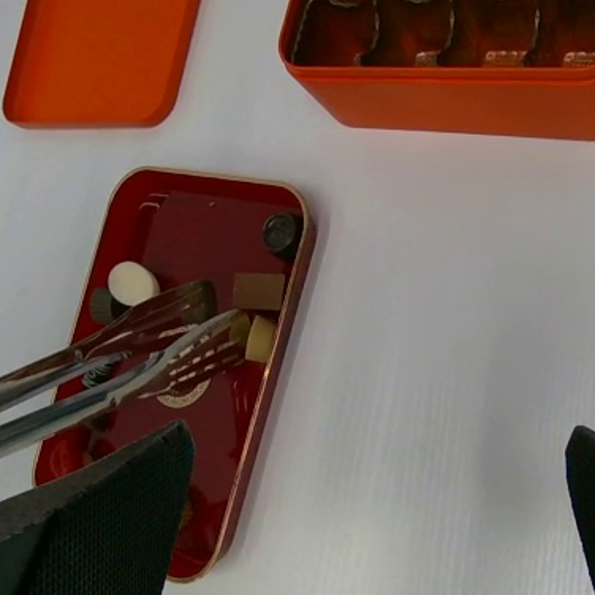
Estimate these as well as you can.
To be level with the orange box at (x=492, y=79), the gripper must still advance 19.2 centimeters.
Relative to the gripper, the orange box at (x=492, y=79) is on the right.
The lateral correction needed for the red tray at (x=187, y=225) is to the left.
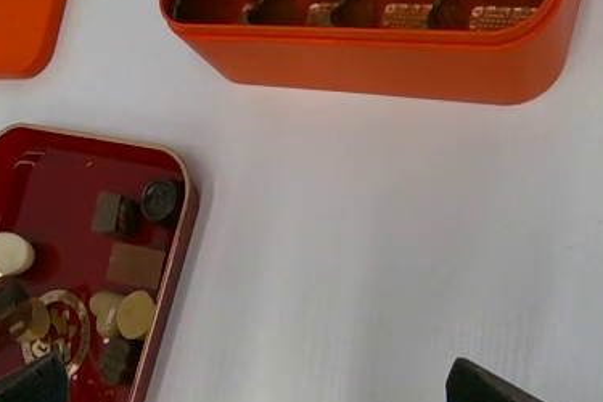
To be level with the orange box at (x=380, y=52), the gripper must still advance 16.4 centimeters.
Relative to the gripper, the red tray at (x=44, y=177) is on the left.
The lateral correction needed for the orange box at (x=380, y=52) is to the right.
